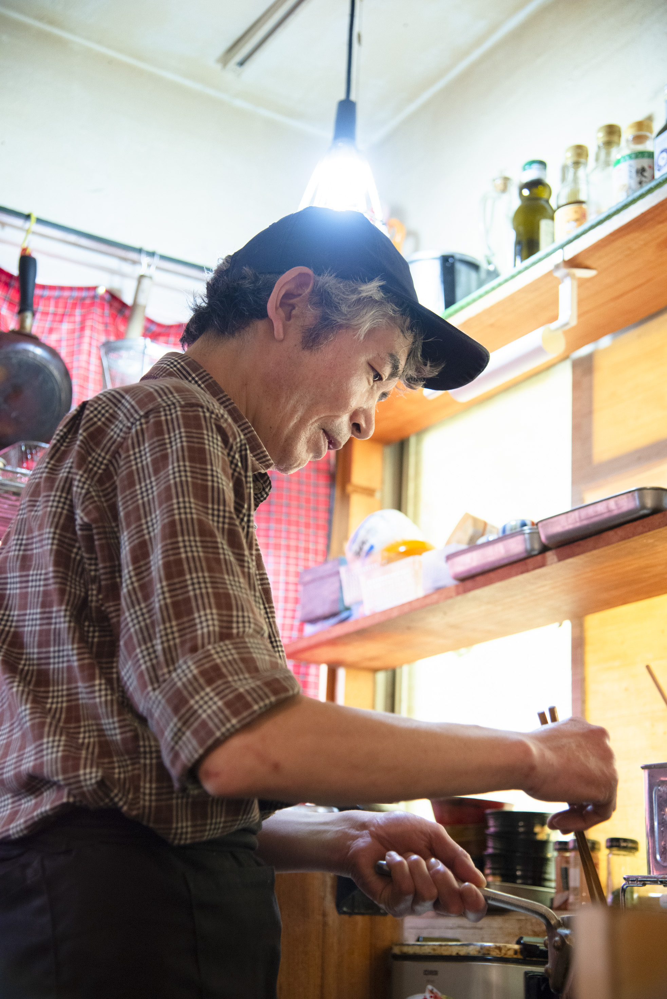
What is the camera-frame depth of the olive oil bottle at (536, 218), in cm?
202.7
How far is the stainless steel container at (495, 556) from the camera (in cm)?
169.2
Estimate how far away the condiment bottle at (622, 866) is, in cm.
164.6
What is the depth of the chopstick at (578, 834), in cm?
107.2
